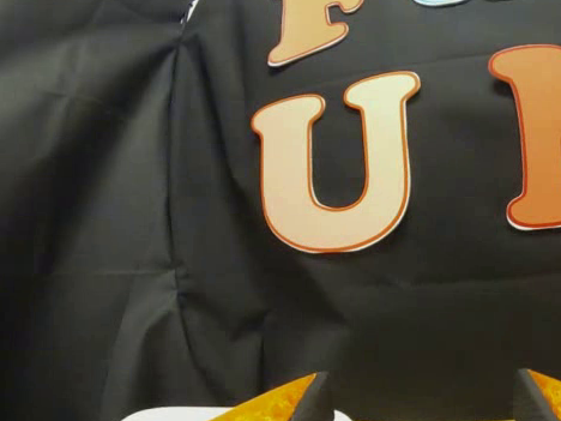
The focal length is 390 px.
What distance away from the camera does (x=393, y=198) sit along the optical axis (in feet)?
1.856

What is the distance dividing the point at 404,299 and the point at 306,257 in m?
0.189

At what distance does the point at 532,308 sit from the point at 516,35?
50.7 cm

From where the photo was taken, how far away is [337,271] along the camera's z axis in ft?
2.048

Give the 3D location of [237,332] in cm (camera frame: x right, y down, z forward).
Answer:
(-10.8, 29.8, 81.0)

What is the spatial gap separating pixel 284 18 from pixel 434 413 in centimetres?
101.4

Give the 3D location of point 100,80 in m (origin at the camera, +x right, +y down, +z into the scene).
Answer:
(-0.475, -0.343, 0.834)

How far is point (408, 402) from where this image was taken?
0.581 m

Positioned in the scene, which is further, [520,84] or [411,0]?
[411,0]

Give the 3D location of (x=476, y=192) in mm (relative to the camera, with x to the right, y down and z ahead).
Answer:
(279, -30, 496)

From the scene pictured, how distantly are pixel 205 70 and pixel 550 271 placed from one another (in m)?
0.973

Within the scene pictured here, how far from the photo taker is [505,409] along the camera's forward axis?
49.6 centimetres

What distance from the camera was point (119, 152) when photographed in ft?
2.792

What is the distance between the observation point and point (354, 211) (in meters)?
0.606

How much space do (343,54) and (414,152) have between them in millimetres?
292

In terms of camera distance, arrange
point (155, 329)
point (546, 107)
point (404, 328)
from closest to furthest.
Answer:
point (546, 107)
point (404, 328)
point (155, 329)

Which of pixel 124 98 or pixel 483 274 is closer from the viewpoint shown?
pixel 483 274

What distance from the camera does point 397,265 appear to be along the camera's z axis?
0.566 m

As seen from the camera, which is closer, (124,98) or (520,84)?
(520,84)

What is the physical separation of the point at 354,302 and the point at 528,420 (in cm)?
51.7

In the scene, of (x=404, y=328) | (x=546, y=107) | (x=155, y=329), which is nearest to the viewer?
(x=546, y=107)

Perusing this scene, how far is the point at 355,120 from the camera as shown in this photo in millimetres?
637

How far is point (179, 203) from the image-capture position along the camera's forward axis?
898 millimetres
